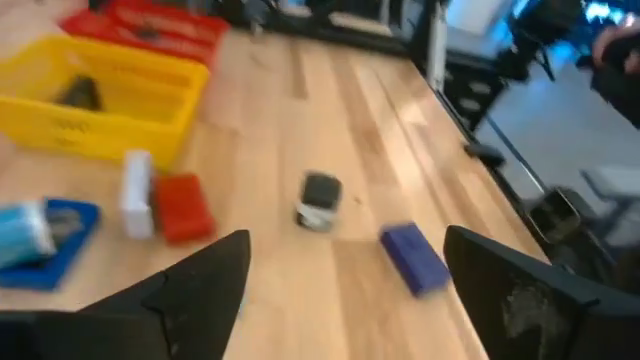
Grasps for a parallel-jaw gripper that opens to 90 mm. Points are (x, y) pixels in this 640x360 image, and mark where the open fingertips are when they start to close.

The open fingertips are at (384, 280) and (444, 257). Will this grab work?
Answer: Yes

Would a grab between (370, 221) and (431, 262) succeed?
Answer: No

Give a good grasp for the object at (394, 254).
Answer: [[367, 243], [446, 269]]

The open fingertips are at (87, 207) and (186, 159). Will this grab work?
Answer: No

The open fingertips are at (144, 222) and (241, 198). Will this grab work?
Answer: No

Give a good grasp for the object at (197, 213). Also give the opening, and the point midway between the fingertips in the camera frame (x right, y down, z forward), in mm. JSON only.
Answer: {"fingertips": [[111, 214], [219, 200]], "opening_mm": 79, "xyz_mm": [-122, 19, 256]}

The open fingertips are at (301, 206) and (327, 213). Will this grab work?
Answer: No

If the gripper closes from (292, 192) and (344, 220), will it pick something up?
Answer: Yes

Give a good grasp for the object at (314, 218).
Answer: [[284, 202], [343, 217]]

